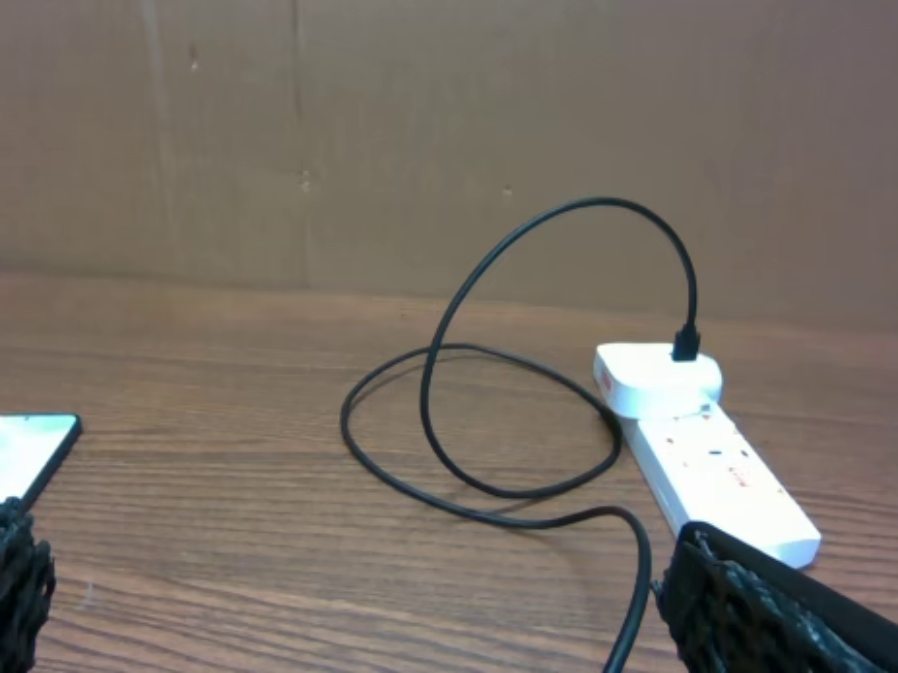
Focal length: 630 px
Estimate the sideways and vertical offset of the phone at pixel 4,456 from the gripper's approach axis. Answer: 22.8 centimetres to the left, then 16.8 centimetres down.
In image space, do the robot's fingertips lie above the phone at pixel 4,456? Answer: No.
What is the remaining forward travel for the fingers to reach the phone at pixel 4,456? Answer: 24.7 centimetres.
